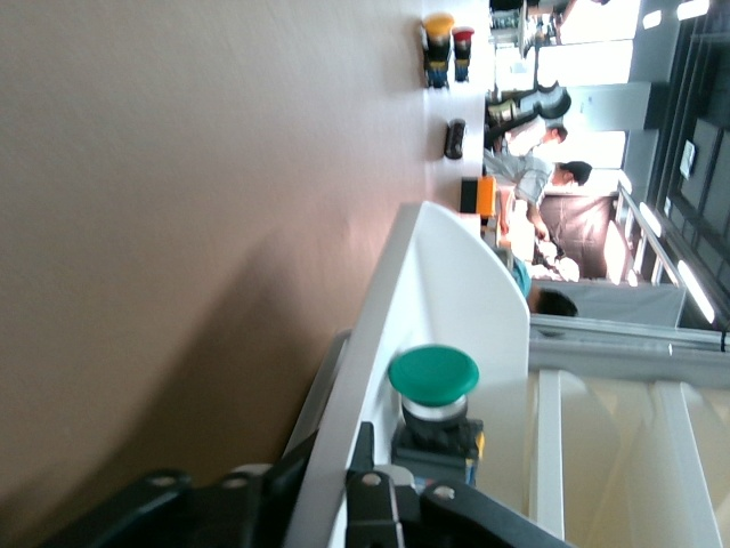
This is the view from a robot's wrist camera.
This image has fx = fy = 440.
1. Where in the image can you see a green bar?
I don't see a green bar.
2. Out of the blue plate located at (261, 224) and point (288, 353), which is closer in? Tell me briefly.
I don't see a blue plate.
3. Depth to point (337, 265), please. Tell me briefly.
The image puts point (337, 265) at a depth of 0.332 meters.
